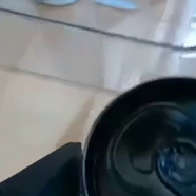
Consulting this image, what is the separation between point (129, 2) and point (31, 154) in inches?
6.75

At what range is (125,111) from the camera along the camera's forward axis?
3.92 inches

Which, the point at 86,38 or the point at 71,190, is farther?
the point at 86,38

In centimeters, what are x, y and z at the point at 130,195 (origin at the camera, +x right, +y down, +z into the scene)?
(0.9, 2.7, 9.3)

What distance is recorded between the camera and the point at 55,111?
0.280 m

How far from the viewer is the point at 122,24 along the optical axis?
0.319m

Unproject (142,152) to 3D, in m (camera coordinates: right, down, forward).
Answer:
(0.013, 0.015, 0.096)

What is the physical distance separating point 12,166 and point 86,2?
16.9cm

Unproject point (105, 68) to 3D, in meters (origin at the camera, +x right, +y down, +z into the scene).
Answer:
(0.007, -0.022, 0.263)

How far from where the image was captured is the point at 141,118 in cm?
10.0

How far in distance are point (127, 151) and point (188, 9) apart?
260 millimetres

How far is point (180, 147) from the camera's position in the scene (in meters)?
0.096

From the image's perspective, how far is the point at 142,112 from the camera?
100mm

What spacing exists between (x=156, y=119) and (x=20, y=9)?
0.266 meters

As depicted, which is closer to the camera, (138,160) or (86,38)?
(138,160)

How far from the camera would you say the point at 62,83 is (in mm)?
292

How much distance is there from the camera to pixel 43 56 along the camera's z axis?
269 millimetres

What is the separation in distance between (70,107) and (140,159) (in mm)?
188

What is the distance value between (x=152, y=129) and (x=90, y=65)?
17.0cm

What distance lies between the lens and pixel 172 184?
9.2 centimetres
